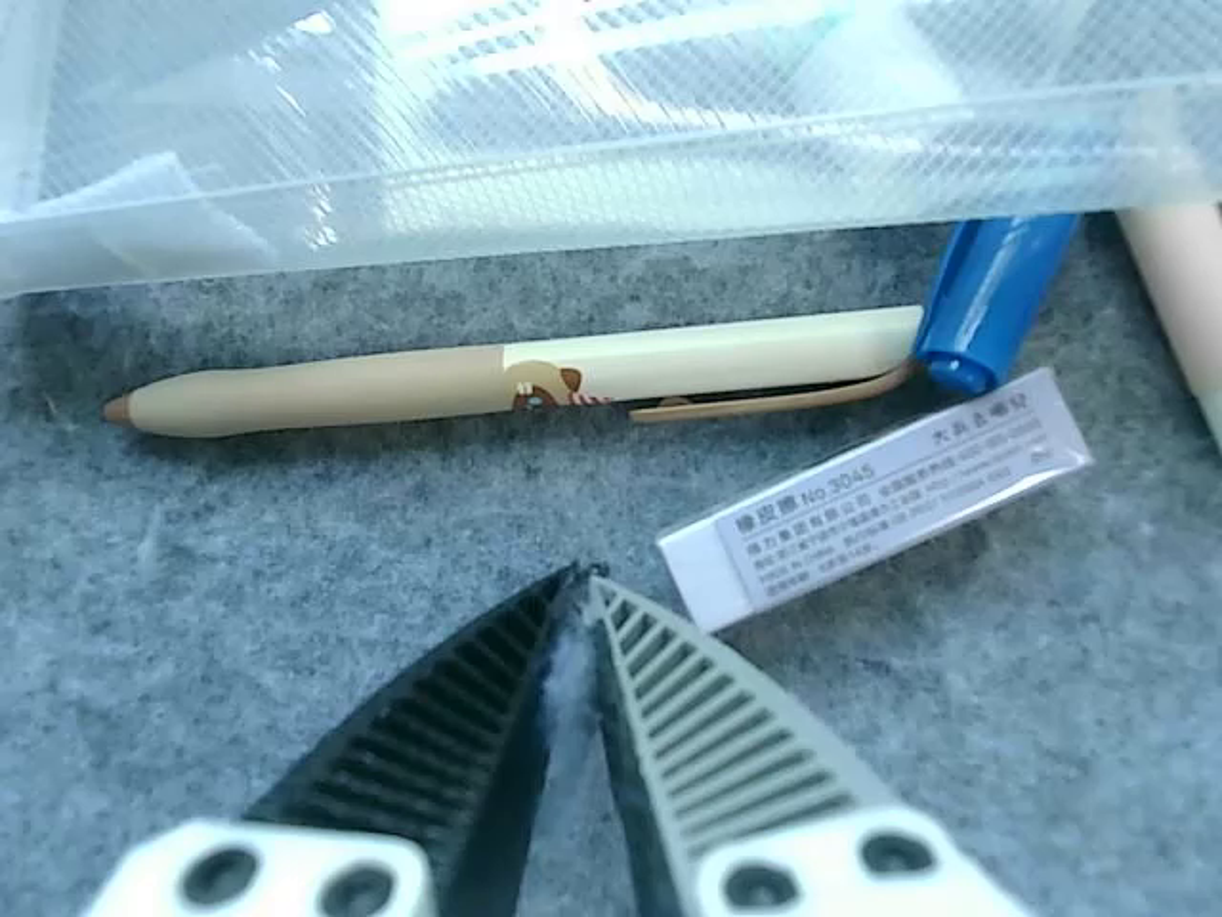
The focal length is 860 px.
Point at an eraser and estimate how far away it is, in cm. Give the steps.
Position in the image: (879, 497)
Opposite edges: (679, 590), (1070, 412)
Span in the image = sqrt((1070 - 679)^2 + (590 - 412)^2) = 430 px
True span: about 6.1 cm
Depth = focal length * true span / span in the image = 860 * 6.1 / 430 = 12.2 cm
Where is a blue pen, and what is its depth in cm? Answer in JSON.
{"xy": [993, 308], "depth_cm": 12.5}
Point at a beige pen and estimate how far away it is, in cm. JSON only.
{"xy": [518, 373], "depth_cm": 13.3}
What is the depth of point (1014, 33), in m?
0.136
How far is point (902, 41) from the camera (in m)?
0.138
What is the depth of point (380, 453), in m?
0.144
